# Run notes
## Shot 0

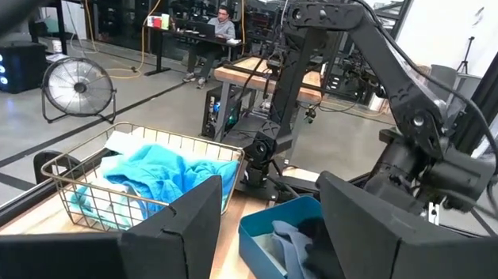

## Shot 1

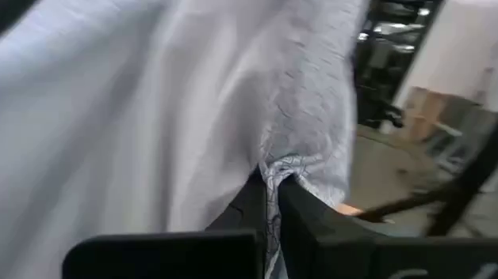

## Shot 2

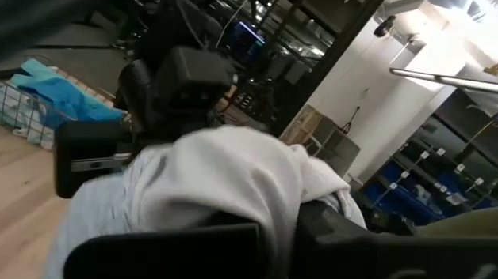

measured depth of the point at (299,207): 0.08 meters
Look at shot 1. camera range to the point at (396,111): 1.63 meters
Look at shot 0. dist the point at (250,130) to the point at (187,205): 2.28 meters
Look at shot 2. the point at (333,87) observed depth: 4.74 meters
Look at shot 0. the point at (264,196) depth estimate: 0.58 meters
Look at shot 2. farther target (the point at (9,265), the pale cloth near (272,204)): the point at (9,265)
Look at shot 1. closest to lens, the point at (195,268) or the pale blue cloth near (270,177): the point at (195,268)
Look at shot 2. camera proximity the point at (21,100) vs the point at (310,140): the point at (21,100)
